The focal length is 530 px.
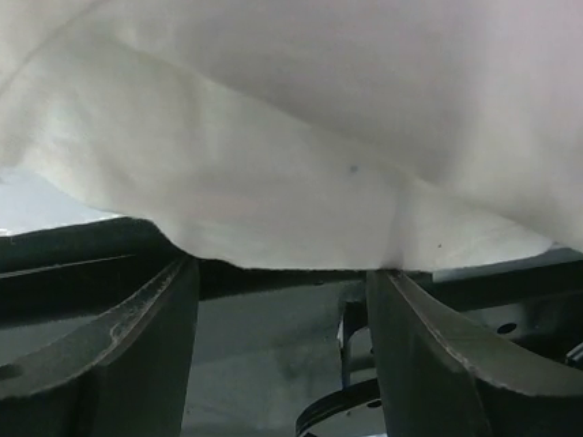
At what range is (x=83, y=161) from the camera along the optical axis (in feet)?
0.350

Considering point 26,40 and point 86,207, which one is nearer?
point 26,40

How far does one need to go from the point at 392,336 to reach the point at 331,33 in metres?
0.062

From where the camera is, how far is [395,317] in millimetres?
109

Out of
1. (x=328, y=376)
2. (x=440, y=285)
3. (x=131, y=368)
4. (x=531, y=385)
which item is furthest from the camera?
(x=328, y=376)

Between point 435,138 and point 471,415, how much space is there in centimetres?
6.4

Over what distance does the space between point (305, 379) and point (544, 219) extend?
0.099m

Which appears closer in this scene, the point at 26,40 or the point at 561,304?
the point at 26,40

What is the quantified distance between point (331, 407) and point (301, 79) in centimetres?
11.8

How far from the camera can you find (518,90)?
0.110m

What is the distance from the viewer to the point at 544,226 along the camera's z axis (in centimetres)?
13.2

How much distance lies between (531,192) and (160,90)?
0.086 metres

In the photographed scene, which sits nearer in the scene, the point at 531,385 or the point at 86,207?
the point at 531,385

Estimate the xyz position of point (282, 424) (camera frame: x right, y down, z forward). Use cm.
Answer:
(-0.4, 8.1, 21.3)

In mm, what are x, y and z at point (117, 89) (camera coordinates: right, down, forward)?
(-33, -24, 98)

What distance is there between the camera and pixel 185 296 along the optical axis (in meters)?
0.127

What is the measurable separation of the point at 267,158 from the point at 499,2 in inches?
2.08

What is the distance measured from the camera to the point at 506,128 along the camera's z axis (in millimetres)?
114

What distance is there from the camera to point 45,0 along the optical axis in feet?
0.279

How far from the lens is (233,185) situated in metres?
0.113

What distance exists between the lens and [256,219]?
0.394ft

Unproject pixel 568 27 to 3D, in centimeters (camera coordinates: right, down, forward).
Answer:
(5.4, -3.7, 10.2)

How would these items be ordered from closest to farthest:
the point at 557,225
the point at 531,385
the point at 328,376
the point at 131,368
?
the point at 531,385 < the point at 131,368 < the point at 557,225 < the point at 328,376
